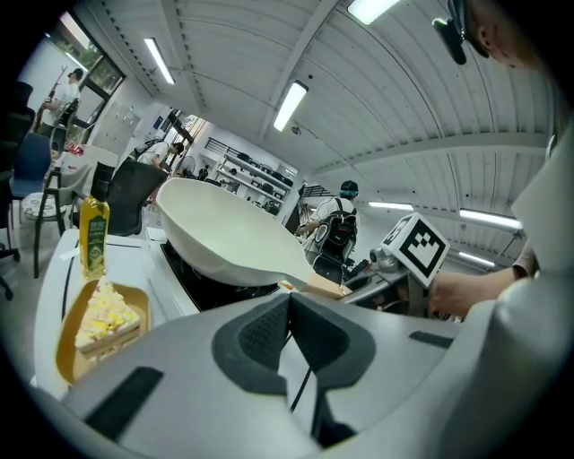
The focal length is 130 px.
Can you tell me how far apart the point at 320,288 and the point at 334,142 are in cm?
305.6

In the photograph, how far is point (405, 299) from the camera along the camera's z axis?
0.121 m

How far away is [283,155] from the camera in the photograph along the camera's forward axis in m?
3.626

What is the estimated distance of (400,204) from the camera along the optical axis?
251.7cm

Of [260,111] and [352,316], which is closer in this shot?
[352,316]

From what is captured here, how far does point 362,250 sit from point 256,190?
174.23 inches

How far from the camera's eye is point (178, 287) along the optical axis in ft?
0.544

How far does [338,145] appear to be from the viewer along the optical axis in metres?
2.444

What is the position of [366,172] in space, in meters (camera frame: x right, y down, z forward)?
(1.845, -1.314, 2.793)

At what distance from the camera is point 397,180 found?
2386 millimetres

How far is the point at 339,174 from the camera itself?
342.4 centimetres

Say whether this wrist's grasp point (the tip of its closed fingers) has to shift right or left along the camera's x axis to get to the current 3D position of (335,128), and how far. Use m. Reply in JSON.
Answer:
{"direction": "right", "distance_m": 0.848}

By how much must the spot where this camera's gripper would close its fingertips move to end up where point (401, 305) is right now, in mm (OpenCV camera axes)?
(134, 43, 16)

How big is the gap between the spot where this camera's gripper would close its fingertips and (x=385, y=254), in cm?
14.9

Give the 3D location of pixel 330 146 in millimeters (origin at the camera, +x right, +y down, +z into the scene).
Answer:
(921, -1772, 2597)

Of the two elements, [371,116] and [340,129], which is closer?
[371,116]

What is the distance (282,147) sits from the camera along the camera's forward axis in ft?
11.308

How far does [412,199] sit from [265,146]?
410.8cm

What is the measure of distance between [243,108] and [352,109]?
7.379 feet

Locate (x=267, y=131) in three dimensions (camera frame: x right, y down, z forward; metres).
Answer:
(-0.503, -2.423, 2.933)

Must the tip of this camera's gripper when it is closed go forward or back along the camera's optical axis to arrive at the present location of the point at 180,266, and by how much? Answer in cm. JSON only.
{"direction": "forward", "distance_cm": 9.8}

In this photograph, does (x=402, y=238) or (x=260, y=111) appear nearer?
(x=402, y=238)

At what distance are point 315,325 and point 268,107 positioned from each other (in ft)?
10.176

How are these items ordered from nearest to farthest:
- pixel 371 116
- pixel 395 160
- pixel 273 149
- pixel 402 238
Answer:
pixel 402 238
pixel 371 116
pixel 395 160
pixel 273 149

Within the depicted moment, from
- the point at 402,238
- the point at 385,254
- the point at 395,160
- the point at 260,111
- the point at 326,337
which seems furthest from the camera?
the point at 260,111

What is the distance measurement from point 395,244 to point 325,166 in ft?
12.657

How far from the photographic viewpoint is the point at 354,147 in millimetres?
2251
